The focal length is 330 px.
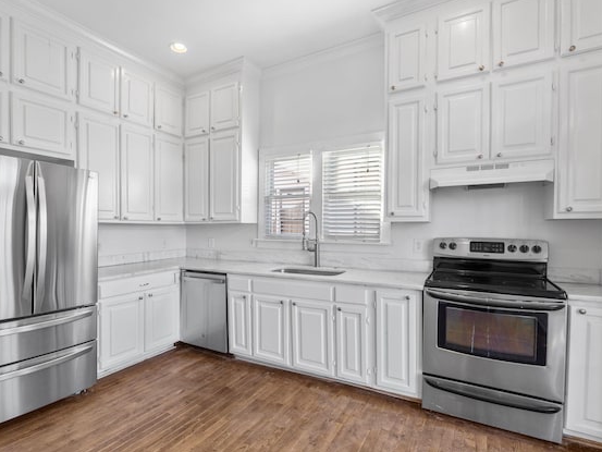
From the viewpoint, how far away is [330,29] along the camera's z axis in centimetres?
315

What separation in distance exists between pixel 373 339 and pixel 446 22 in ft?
8.32

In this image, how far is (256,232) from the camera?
3962mm

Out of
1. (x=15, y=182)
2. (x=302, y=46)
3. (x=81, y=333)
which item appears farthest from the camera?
(x=302, y=46)

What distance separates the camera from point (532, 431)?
2.16 metres

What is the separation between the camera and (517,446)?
2105 millimetres

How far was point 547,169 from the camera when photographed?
2.39 metres

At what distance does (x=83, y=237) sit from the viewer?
2482 millimetres

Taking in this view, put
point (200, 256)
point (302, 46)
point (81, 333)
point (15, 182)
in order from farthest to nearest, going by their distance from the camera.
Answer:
point (200, 256), point (302, 46), point (81, 333), point (15, 182)

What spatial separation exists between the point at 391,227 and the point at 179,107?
2.85 m

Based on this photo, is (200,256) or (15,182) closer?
(15,182)

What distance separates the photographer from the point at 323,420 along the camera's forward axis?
7.60 feet

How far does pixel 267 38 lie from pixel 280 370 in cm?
319

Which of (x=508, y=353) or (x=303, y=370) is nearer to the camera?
(x=508, y=353)

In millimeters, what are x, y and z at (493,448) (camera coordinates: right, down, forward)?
(1156, 1338, 2073)

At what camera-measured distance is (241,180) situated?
3689 millimetres

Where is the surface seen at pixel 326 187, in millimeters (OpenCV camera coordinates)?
(259, -404, 3564)

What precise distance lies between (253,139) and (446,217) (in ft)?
7.27

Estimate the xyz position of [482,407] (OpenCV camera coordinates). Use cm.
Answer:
(120, 120, 227)

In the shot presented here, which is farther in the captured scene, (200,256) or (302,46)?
(200,256)

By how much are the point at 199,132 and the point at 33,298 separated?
245cm

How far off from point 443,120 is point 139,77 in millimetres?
3055

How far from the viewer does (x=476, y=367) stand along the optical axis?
2.30m
